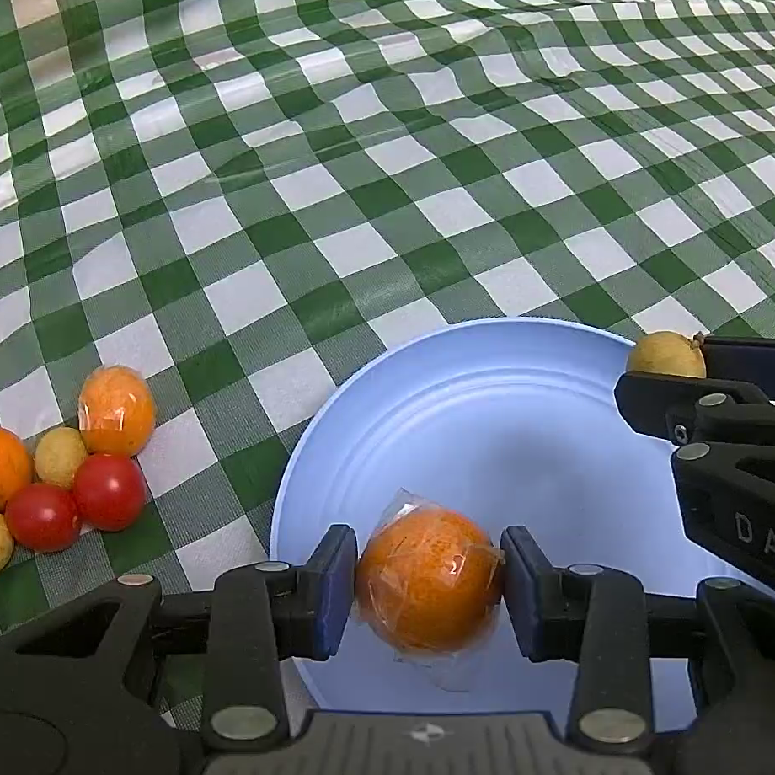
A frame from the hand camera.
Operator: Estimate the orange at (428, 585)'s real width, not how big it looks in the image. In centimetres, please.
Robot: 3.3
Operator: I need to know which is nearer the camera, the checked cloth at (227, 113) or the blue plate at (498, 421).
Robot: blue plate
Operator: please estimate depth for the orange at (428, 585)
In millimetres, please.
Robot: 133
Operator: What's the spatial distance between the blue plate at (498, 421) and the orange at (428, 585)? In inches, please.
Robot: 5.4
